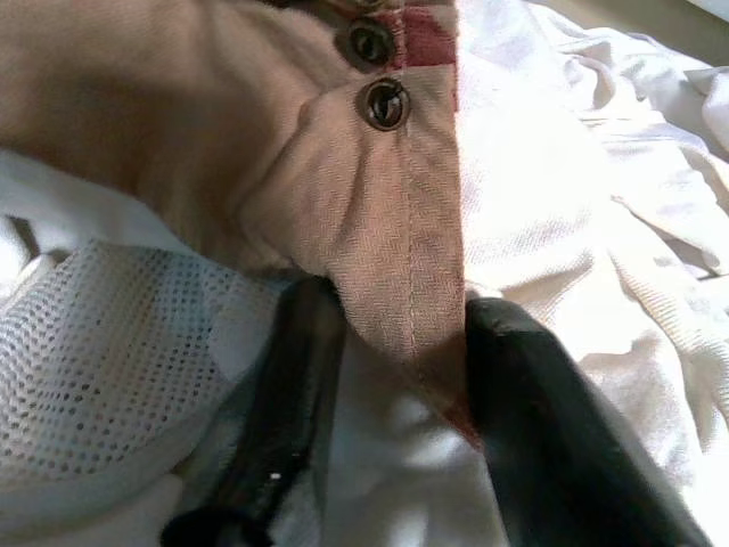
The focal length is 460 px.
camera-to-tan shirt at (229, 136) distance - 9.1 centimeters
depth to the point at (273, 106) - 9.1 centimeters
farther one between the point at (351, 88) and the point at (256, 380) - the point at (351, 88)
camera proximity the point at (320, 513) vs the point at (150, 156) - the point at (320, 513)
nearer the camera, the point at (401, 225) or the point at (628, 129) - the point at (401, 225)
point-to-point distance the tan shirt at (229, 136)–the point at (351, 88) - 2.6 centimeters
